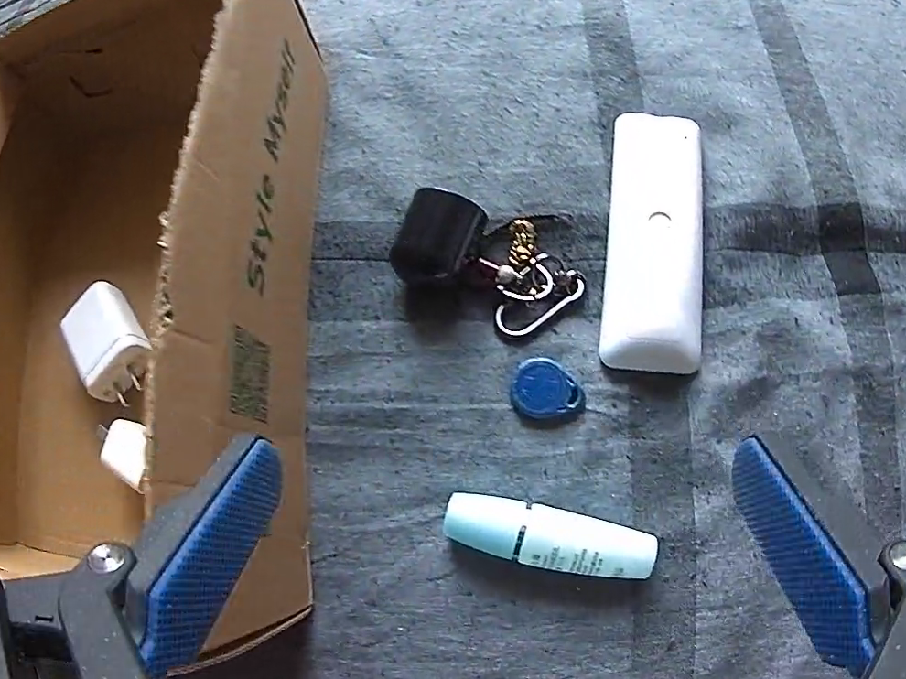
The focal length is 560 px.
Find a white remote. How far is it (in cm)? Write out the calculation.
Location: (654, 242)
Opposite edges: (607, 240), (704, 247)
Size in the image = √((704 − 607)² + (247 − 240)²) = 97 px
Real size ≈ 4.7 cm
Distance = focal length × real size / size in the image = 560 × 4.7 / 97 = 27.1 cm
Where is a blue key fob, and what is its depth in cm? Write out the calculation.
Location: (543, 385)
Opposite edges: (510, 391), (583, 391)
Size in the image = 583 − 510 = 73 px
Real size ≈ 3.3 cm
Distance = focal length × real size / size in the image = 560 × 3.3 / 73 = 25.3 cm
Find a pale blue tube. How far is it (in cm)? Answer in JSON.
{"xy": [547, 537], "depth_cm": 20.6}
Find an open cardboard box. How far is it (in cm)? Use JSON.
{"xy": [245, 227], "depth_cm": 20.0}
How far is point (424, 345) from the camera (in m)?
0.26
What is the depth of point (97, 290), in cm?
24.6
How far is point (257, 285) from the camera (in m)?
0.21
